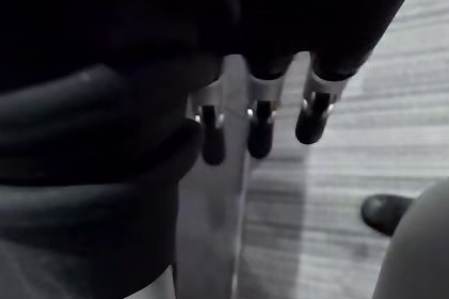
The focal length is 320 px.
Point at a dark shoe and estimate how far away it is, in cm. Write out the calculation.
Location: (383, 211)
Edge pixels: (374, 229), (391, 194)
Size in the image = √((391 - 374)² + (229 - 194)²) = 39 px
Actual size ≈ 6.6 cm
Distance = focal length · actual size / size in the image = 320 · 6.6 / 39 = 54.2 cm
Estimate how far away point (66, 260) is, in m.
0.06
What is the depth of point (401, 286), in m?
0.17
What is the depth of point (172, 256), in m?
0.08
